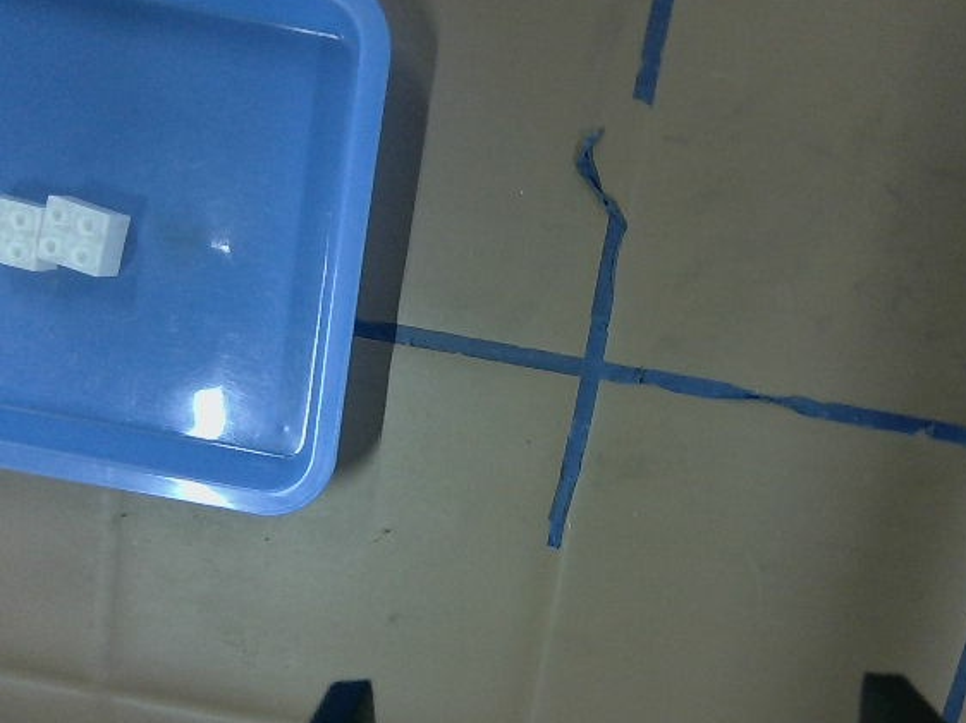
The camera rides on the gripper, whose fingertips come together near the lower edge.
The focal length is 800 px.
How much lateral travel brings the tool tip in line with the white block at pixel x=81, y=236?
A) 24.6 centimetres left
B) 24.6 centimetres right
A
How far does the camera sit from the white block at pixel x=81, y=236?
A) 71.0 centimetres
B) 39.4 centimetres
B
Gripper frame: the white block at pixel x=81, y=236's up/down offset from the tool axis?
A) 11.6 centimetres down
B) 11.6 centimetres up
B
